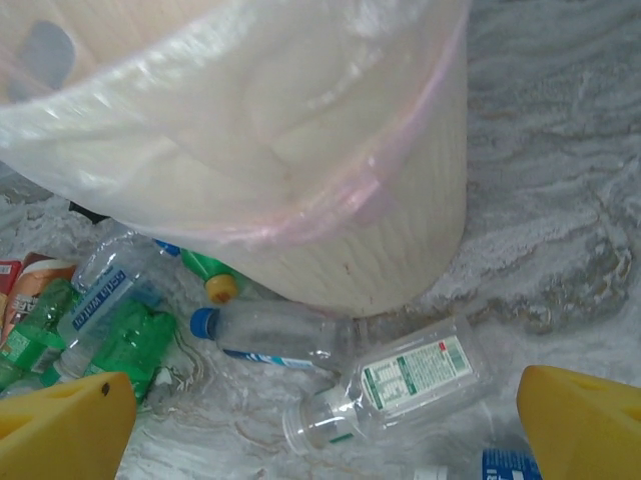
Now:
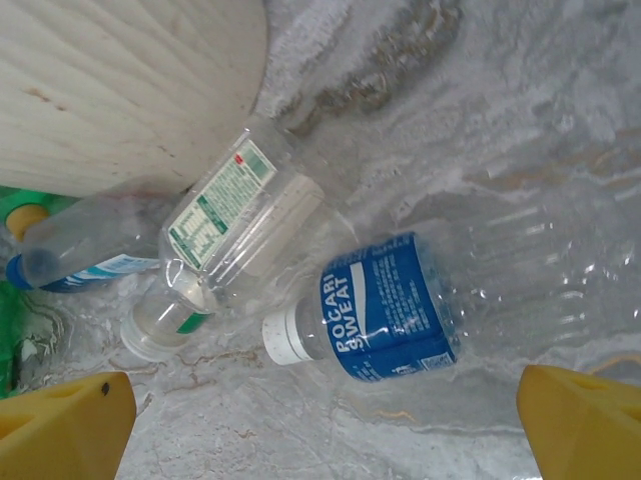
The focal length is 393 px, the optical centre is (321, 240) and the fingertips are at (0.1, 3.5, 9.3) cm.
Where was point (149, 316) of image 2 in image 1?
[310, 414]
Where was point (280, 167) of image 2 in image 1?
[476, 370]
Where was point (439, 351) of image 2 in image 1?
out of view
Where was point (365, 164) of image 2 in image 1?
[515, 372]
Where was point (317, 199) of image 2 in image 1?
[479, 393]
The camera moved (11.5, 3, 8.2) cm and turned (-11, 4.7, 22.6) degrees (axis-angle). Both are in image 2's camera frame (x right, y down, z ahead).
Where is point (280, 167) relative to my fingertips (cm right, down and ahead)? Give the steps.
Same point in image 1: (476, 370)
Lens distortion: small
With the camera's turn undone = (476, 370) rotated by (11, -4.7, -22.6) degrees = (458, 231)
Disparity in x = 458 − 280 = 178 px
Pixels from centre = 458 − 321 = 137 px
Depth = (focal length × move right − pixels from centre × move ahead) ÷ disparity = (393 × 11.5 − 137 × 8.2) ÷ 178 = (4519.5 − 1123.4) ÷ 178 = 3396.1 ÷ 178 = 19.1 cm
Right of the camera = (x − centre x) × depth ÷ focal length = (280 − 321) × 19.1 ÷ 393 = -2.0 cm
Down from the camera = (y − centre y) × depth ÷ focal length = (167 − 240) × 19.1 ÷ 393 = -3.5 cm
Offset = (right, down, depth) − fingertips = (-2.0, -3.5, 19.1) − (0.1, 3.5, 9.3) = (-2.1, -7.0, 9.8) cm
Between the fingers? no
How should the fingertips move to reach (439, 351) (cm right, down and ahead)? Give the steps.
Same point in image 1: out of view, so can't triangulate
Depth ≈ 15.6 cm
Right of the camera = (x − centre x) × depth ÷ focal length = (439 − 321) × 15.6 ÷ 393 = 4.7 cm
Down from the camera = (y − centre y) × depth ÷ focal length = (351 − 240) × 15.6 ÷ 393 = 4.4 cm
Offset = (right, down, depth) − fingertips = (4.7, 4.4, 15.6) − (0.1, 3.5, 9.3) = (4.6, 0.9, 6.3) cm
Between the fingers? no
